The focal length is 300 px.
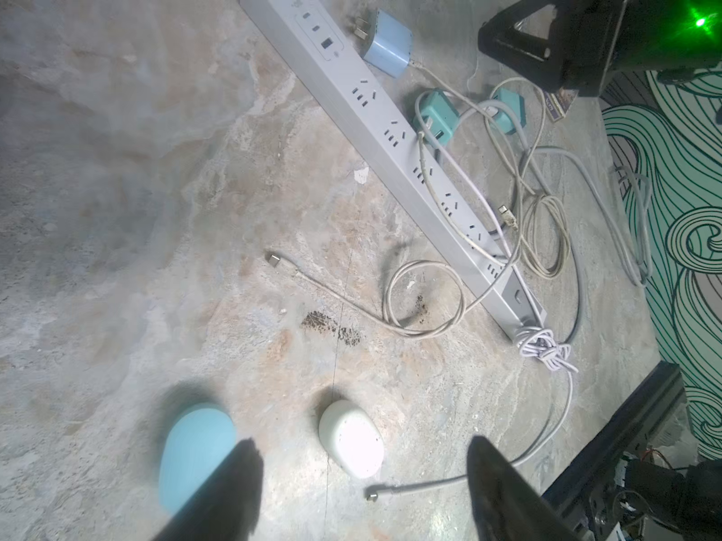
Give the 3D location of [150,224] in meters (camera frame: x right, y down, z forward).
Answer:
(-0.150, -0.031, 0.217)

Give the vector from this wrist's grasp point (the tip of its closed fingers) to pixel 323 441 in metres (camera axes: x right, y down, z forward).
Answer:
(-0.031, 0.077, 0.148)

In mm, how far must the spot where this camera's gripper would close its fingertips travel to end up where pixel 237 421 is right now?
172

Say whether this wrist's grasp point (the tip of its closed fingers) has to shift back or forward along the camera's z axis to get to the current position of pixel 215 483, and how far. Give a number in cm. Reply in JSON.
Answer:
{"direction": "back", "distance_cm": 2.2}

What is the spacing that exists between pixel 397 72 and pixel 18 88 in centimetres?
30.3

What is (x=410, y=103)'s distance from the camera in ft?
1.118

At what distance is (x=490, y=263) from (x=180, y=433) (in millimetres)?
307

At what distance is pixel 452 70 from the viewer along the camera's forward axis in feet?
1.247

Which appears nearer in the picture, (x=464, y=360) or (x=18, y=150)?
(x=18, y=150)

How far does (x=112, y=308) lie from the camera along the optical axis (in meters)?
0.202

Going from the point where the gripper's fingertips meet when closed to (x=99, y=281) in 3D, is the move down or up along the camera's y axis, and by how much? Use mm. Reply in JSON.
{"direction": "up", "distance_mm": 45}

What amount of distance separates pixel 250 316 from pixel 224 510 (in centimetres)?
18.2

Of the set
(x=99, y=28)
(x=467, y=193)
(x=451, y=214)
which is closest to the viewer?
(x=99, y=28)

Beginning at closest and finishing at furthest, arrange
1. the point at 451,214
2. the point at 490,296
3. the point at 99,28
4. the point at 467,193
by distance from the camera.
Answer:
the point at 99,28 < the point at 451,214 < the point at 490,296 < the point at 467,193

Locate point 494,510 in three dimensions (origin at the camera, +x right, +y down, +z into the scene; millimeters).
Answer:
(34, 56, 75)

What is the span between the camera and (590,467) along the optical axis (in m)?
0.413

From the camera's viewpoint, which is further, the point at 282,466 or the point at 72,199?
the point at 282,466

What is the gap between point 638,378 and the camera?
1.693 feet

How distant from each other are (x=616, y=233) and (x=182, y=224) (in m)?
0.647

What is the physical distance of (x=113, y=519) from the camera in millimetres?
189

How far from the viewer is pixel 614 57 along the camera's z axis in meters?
0.211

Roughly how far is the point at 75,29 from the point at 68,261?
0.148 m

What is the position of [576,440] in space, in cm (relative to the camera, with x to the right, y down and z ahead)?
(29.8, 22.0, 41.4)

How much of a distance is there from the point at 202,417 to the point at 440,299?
239 mm

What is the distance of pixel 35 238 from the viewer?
18.9 centimetres

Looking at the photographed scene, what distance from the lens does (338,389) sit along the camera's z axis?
26.7cm

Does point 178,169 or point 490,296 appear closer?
point 178,169
